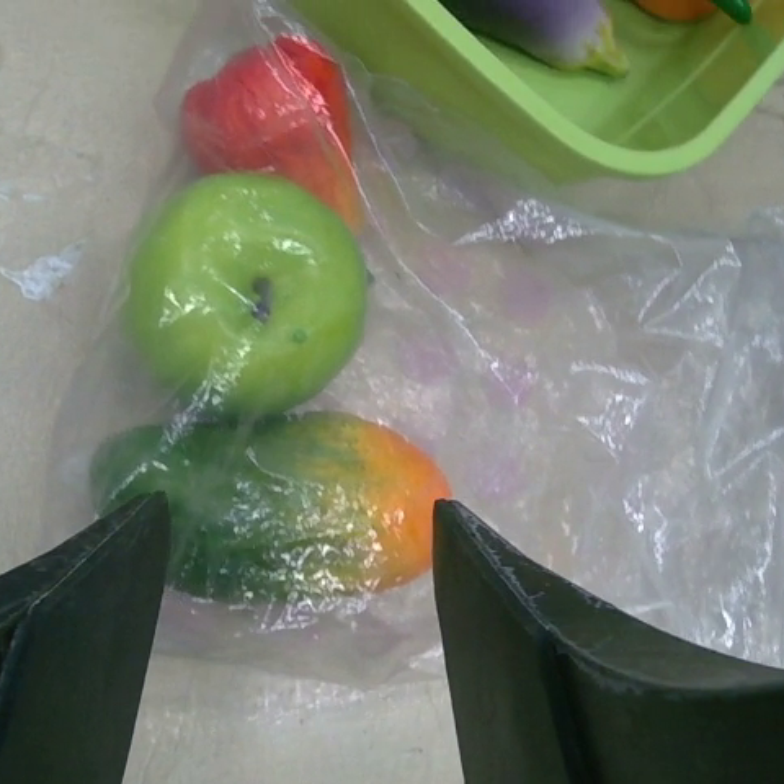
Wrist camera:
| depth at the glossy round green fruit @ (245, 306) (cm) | 19.9 |
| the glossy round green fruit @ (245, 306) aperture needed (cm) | 7.0 |
